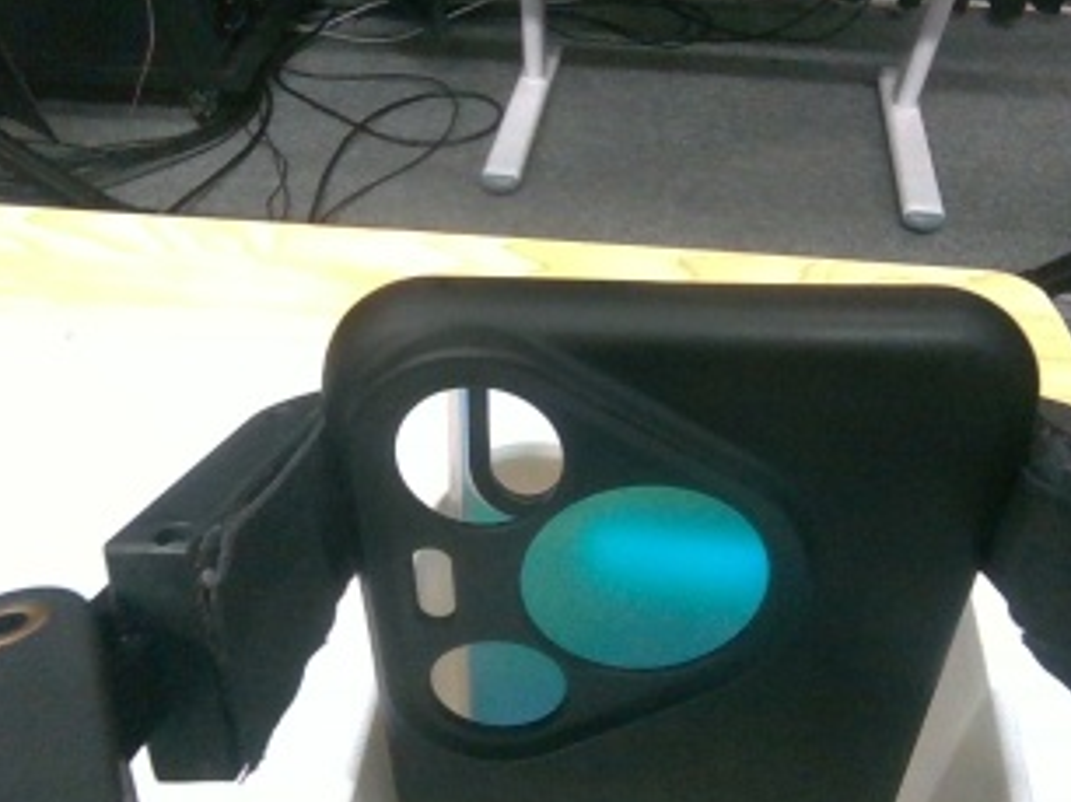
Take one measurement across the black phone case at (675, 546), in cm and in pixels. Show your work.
Physical size ≈ 7.3 cm
Opposite edges: (358, 546), (985, 546)
Apparent size = 985 − 358 = 627 px
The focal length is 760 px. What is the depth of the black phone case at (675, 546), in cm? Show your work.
Depth = focal length × physical size / apparent size = 760 × 7.3 / 627 = 8.8 cm
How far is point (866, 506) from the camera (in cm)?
8.5
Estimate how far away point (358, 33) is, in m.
1.751
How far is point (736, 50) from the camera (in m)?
1.730
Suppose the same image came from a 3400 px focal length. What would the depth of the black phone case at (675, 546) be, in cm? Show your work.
Depth = focal length × physical size / apparent size = 3400 × 7.3 / 627 = 39.6 cm
